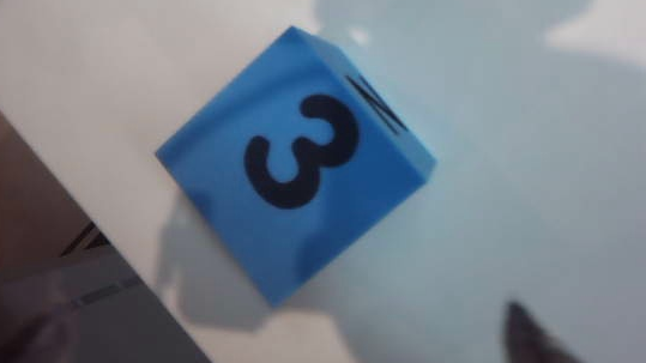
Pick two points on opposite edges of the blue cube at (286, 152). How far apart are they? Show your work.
Real span ~ 5.0 cm
Edges: (229, 83), (357, 238)
Span in the image = sqrt((357 - 229)**2 + (238 - 83)**2) = 201 px
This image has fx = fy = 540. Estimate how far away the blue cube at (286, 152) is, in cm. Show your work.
Depth = focal length * real span / span in the image = 540 * 5.0 / 201 = 13.4 cm
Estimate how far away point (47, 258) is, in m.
1.128
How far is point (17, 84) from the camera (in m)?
0.211
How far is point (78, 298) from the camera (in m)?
0.526
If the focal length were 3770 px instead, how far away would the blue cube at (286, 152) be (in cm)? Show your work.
Depth = focal length * real span / span in the image = 3770 * 5.0 / 201 = 93.8 cm
